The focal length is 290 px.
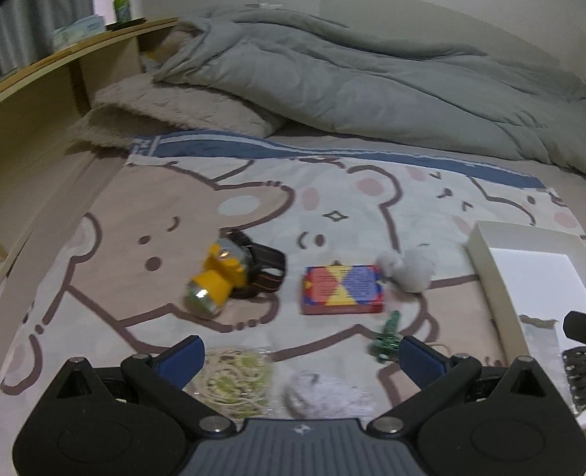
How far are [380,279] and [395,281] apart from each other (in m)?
0.019

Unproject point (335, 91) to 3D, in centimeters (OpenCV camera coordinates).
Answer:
(9.6, -35.0, 63.2)

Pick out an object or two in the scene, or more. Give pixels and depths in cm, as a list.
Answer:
- bear-print blanket (263, 203): 47.3 cm

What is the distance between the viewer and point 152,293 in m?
0.337

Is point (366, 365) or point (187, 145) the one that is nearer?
point (366, 365)

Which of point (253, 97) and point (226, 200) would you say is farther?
point (253, 97)

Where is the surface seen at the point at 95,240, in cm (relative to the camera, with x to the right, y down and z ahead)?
(-30.2, -0.5, 38.0)

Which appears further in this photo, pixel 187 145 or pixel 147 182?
pixel 187 145

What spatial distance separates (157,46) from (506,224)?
1261 millimetres

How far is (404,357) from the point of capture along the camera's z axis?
0.122m

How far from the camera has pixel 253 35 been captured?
0.663 m

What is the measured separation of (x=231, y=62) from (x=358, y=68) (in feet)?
1.146

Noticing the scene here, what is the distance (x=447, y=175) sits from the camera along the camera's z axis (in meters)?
0.510

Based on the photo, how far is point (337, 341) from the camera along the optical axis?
0.299 m

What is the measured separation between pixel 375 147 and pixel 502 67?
72.8 centimetres

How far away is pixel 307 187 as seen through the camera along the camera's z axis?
0.488 metres

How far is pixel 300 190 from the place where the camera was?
484 mm

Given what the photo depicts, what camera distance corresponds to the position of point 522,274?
1.173 feet
